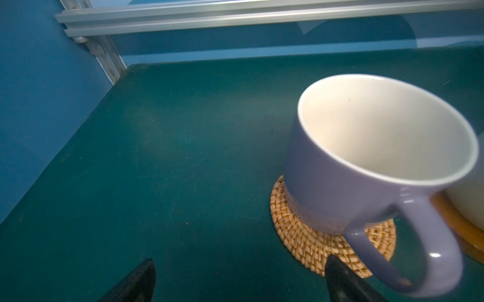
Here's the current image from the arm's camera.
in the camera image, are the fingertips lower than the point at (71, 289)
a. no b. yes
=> a. no
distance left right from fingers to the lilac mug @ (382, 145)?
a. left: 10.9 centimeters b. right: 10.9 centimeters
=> b. right: 10.9 centimeters
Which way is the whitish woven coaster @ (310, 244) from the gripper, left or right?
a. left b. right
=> b. right
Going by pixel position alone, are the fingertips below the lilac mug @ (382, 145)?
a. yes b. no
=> a. yes
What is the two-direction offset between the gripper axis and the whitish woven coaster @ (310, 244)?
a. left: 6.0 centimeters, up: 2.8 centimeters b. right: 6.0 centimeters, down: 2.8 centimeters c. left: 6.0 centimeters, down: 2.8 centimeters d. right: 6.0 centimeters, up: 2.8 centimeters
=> b. right: 6.0 centimeters, down: 2.8 centimeters
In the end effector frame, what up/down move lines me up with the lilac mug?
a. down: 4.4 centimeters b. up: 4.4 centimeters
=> b. up: 4.4 centimeters
